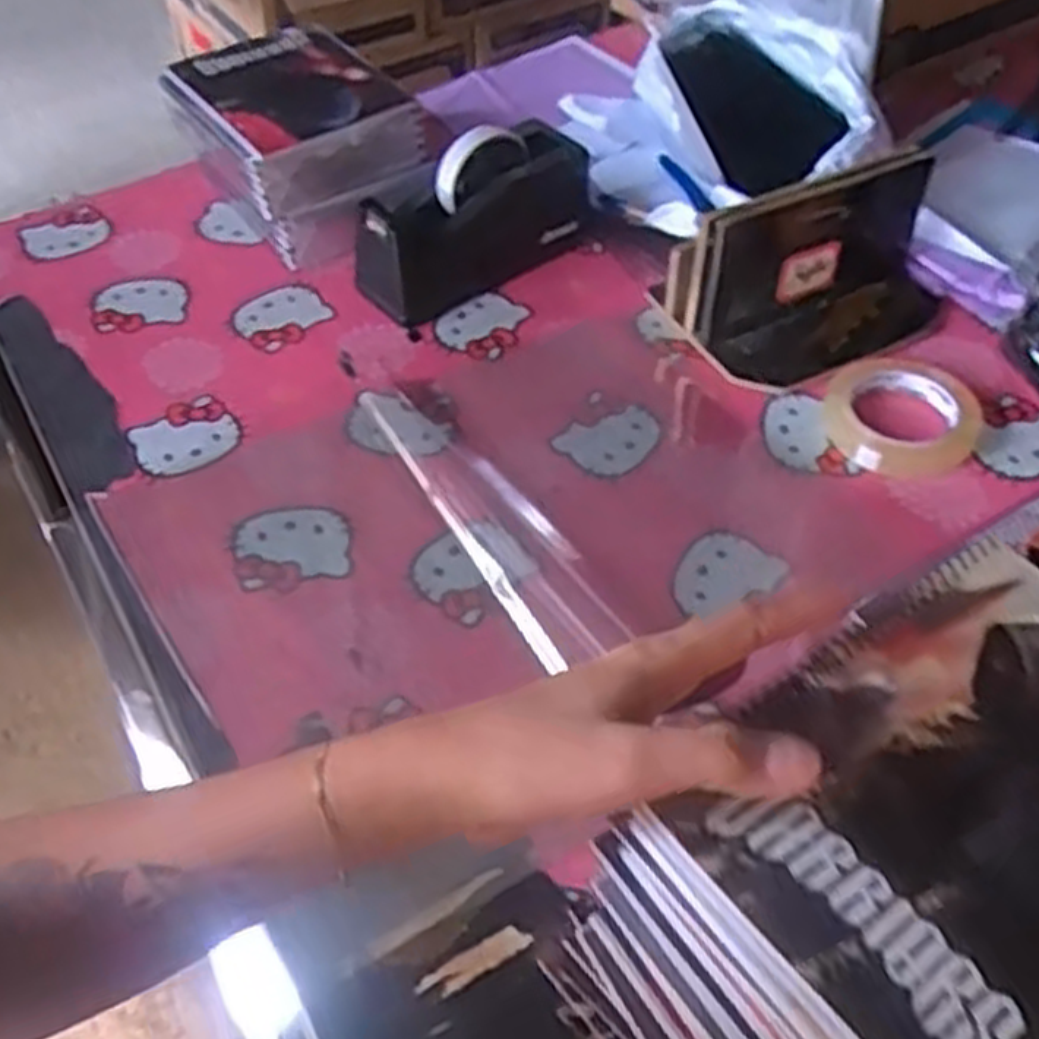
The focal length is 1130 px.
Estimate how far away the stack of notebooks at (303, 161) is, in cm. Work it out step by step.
Edges: (188, 58), (350, 252)
Actual span ≈ 22.7 cm
Span in the image = √((350 − 188)² + (252 − 58)²) = 253 px
Depth = focal length × actual span ÷ span in the image = 1130 × 22.7 ÷ 253 = 101.4 cm
